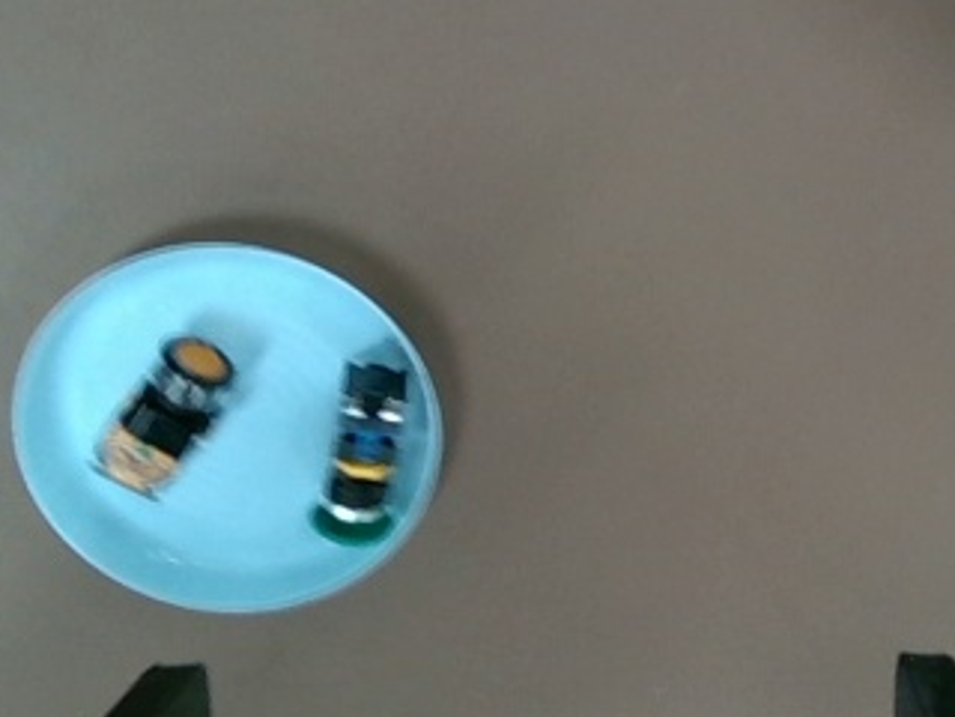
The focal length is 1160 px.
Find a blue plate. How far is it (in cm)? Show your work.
Position in the image: (228, 542)
Endpoints: (13, 428), (440, 428)
Apparent span = 440 - 13 = 427 px
Real span: about 18.8 cm
Depth = focal length * real span / apparent span = 1160 * 18.8 / 427 = 51.1 cm
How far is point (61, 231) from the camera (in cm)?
50.4
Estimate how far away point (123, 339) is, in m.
0.519
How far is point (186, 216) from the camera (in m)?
0.509
